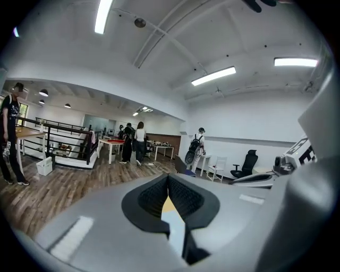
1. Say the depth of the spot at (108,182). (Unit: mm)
1402 millimeters
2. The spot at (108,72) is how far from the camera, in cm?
172.6 centimeters
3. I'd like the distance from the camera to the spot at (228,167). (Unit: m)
2.496 meters
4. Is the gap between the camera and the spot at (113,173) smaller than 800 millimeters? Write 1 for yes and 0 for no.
0
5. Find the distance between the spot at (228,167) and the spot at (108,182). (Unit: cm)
376.5 centimeters
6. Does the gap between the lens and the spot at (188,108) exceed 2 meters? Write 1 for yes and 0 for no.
1
